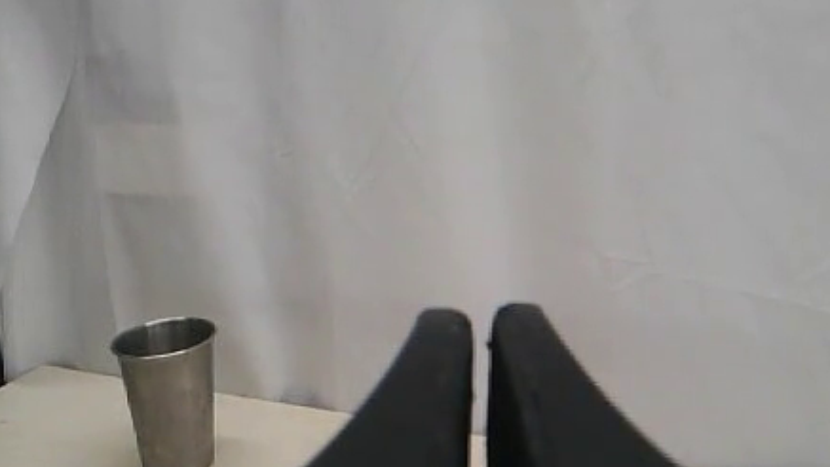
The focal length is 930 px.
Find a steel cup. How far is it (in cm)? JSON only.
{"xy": [168, 395], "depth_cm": 81.9}
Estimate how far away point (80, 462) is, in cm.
82.1
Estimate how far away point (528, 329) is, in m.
0.12
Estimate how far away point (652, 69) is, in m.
0.77
